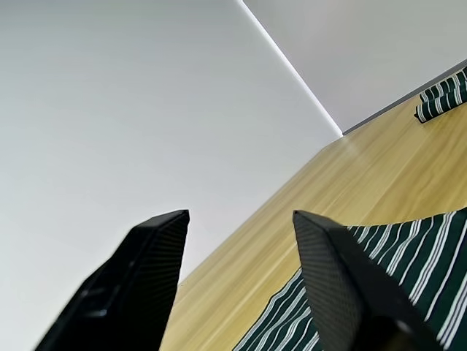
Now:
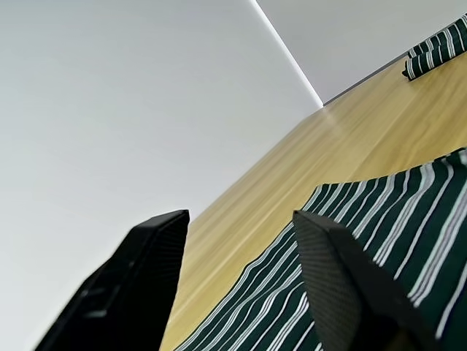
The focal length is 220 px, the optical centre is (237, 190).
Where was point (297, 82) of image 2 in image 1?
[316, 115]
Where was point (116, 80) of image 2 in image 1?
[158, 124]
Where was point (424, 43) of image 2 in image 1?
[434, 87]
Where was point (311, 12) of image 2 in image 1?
[327, 54]
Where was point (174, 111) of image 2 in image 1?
[205, 148]
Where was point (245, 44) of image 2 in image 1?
[267, 85]
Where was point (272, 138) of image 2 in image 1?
[293, 167]
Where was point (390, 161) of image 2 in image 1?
[398, 208]
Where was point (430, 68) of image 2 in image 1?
[439, 113]
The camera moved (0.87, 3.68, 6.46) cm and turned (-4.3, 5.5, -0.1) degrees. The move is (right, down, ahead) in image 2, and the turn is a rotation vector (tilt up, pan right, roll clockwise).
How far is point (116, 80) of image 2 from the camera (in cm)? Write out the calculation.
In image 1: (158, 124)
Lens distortion: small
Corrected for the turn = (158, 124) rotated by (4.3, -5.5, 0.1) degrees = (131, 102)
Parallax in y = 102 − 80 = 22 px
Pixels from centre = 102 − 190 = -88 px
Depth = (focal length × move down − pixels from centre × move ahead) / parallax = (220 × 3.68 − (-88) × 6.46) / 22 = (809.6 − (-568.48)) / 22 = 1378.08 / 22 = 62.6 cm
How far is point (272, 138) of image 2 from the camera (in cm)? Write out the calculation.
In image 1: (293, 167)
Lens distortion: small
Corrected for the turn = (293, 167) rotated by (4.3, -5.5, 0.1) degrees = (271, 151)
Parallax in y = 151 − 138 = 13 px
Pixels from centre = 151 − 190 = -39 px
Depth = (focal length × move down − pixels from centre × move ahead) / parallax = (220 × 3.68 − (-39) × 6.46) / 13 = (809.6 − (-251.94)) / 13 = 1061.54 / 13 = 81.7 cm
